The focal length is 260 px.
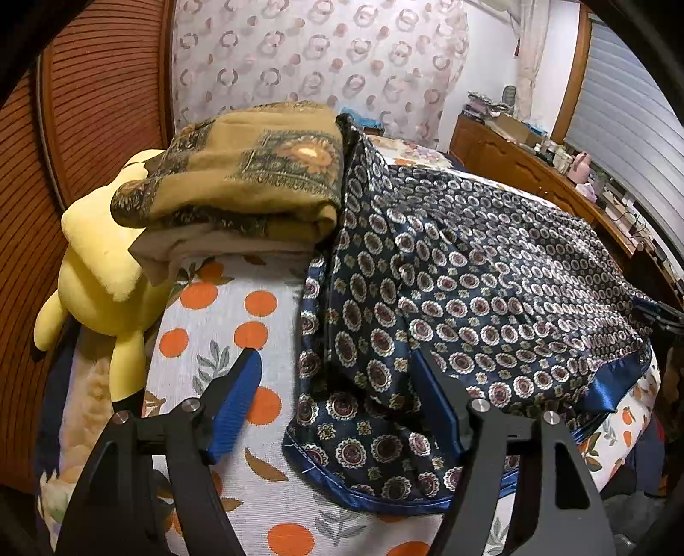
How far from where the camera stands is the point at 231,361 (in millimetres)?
134

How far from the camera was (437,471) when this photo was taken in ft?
0.33

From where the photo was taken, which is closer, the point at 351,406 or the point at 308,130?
the point at 351,406

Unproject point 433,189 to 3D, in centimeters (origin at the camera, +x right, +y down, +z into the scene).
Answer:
(11.3, -11.3, 27.3)

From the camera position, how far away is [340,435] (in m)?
0.11

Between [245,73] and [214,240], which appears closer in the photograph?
[214,240]

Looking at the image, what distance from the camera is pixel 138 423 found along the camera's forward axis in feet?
0.21

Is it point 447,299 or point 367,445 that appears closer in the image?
point 367,445

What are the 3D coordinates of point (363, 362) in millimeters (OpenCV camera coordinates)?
(15, 38, 131)

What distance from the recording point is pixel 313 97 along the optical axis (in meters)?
1.56

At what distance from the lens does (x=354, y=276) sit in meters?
0.15

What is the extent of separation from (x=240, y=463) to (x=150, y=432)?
5.5 cm

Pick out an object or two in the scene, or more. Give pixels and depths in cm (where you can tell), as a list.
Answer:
- yellow plush toy [98,273]
- orange-print bedsheet [240,308]: 15.6 cm
- wooden wardrobe [86,107]
- dark blue satin garment [470,291]: 18.7 cm

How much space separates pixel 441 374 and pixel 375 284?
0.08 meters

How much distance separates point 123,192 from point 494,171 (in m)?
2.02

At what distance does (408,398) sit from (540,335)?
14.0cm

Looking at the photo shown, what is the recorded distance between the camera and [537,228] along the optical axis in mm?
283

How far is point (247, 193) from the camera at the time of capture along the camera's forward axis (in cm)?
14.5
